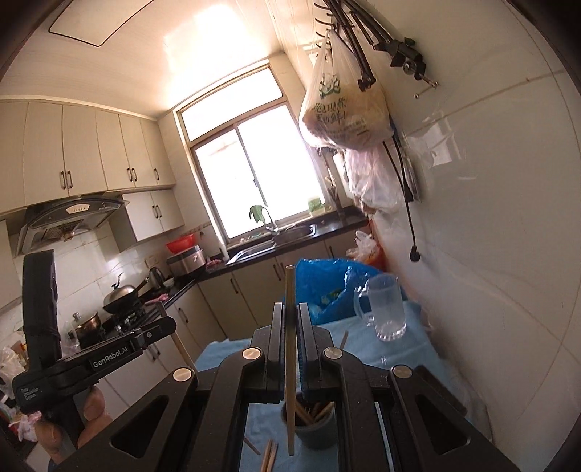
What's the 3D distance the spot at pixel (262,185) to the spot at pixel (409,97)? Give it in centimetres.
188.4 cm.
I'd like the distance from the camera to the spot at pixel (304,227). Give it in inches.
65.9 in.
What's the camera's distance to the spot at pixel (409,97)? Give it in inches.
13.0 in.
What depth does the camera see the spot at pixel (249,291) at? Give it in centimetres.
171.3 cm.
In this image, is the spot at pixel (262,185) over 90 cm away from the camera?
Yes.
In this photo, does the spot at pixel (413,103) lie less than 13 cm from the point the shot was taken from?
No.
